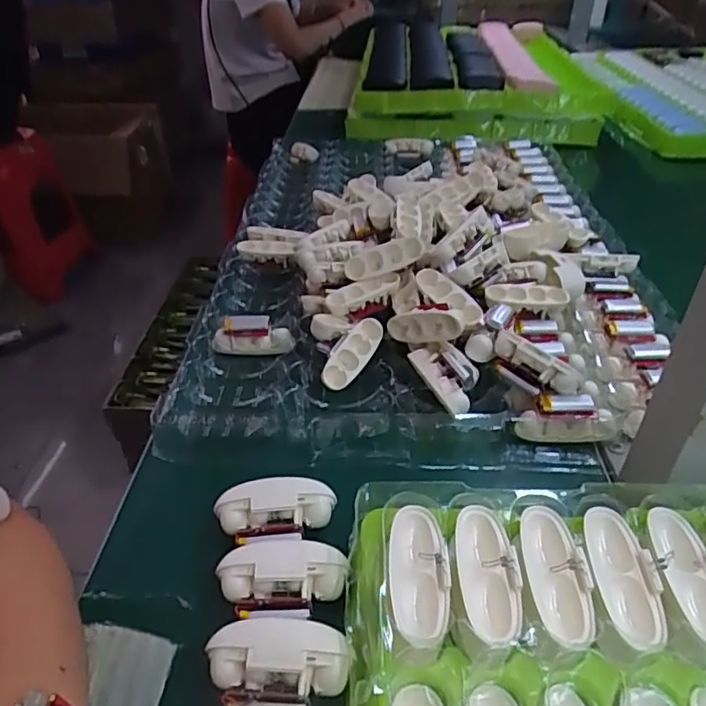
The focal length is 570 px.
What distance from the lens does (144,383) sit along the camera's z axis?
49.18 inches

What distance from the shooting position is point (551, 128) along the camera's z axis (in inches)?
34.83

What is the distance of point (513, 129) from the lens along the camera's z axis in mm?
887

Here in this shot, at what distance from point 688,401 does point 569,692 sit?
144 millimetres

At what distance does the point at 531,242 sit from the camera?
19.88 inches

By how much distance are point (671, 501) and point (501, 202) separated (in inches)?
13.99

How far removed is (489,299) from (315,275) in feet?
0.47

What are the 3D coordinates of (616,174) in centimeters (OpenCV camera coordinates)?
(42.2, -28.6, 92.0)

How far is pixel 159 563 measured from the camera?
31.1 centimetres

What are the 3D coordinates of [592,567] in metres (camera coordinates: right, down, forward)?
(0.110, 0.098, 0.263)

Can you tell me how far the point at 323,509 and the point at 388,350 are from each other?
0.15 m

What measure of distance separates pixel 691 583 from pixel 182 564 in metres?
0.25

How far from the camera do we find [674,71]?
1.21m

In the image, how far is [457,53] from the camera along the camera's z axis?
106.0cm

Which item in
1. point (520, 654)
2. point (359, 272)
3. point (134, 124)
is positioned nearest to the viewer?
point (520, 654)

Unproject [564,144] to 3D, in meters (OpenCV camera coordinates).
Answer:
(0.325, -0.321, 0.883)

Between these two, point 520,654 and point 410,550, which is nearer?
point 520,654

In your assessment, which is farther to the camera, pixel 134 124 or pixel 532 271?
pixel 134 124

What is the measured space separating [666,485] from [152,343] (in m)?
1.25

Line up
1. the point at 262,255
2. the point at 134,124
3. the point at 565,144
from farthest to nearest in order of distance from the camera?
the point at 134,124 → the point at 565,144 → the point at 262,255

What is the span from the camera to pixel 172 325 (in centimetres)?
147.3

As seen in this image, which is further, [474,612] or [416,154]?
[416,154]

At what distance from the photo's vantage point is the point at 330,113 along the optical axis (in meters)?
1.08
